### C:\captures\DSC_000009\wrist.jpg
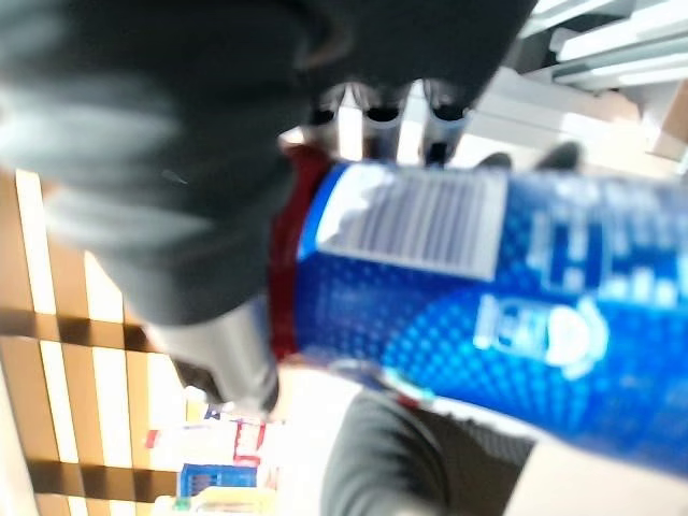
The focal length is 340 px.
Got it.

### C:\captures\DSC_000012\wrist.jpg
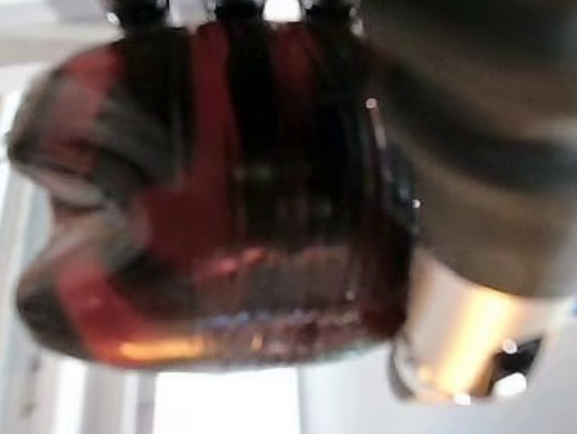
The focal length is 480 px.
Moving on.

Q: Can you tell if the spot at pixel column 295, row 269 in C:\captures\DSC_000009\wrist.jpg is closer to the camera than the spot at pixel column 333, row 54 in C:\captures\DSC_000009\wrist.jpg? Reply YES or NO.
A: NO
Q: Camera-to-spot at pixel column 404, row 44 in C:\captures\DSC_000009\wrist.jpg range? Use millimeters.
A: 65 mm
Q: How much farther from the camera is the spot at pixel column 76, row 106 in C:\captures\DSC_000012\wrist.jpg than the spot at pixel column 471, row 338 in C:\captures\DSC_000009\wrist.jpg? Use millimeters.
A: 24 mm
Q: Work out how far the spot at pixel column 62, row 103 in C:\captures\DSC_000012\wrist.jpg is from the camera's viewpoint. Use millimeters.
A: 101 mm
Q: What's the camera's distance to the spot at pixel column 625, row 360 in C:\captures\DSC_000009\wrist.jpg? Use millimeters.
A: 65 mm
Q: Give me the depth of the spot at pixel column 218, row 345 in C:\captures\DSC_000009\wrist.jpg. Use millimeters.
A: 74 mm
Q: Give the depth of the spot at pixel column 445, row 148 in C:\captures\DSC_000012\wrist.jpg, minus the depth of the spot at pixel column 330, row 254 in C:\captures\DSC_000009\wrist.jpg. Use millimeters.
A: -20 mm
